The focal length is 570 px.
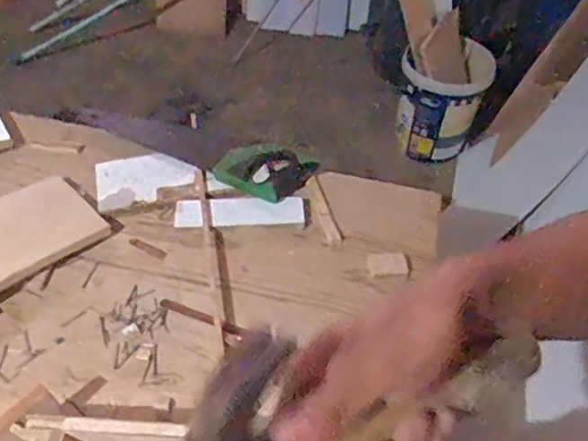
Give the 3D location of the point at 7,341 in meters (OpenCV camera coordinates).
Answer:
(-0.397, 0.168, 0.783)

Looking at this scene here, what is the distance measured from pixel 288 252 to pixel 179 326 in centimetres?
20.7

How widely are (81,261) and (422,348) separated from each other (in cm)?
68.2

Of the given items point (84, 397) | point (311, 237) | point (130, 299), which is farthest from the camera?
point (311, 237)

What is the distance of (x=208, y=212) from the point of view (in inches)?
36.69

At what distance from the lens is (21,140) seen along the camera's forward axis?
3.462 ft

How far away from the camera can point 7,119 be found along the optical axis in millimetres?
1083

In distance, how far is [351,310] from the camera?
0.822m

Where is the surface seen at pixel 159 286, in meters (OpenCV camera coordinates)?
(-0.200, 0.099, 0.843)

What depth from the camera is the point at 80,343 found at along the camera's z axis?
30.90 inches

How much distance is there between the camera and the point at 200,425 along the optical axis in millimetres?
243

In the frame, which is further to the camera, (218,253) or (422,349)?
(218,253)

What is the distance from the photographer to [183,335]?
0.796m

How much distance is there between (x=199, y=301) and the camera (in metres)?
0.825

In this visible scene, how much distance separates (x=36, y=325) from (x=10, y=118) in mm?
477

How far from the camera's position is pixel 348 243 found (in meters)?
0.928

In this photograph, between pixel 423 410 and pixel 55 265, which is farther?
pixel 55 265

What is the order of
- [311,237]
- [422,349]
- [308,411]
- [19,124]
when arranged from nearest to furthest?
[308,411] < [422,349] < [311,237] < [19,124]

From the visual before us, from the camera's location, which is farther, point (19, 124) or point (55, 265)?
point (19, 124)

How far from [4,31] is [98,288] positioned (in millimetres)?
1849

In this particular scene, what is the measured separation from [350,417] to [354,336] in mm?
38

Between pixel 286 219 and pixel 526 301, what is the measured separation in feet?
1.734

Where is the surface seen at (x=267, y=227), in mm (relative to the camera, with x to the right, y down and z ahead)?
(-44, 12, 931)
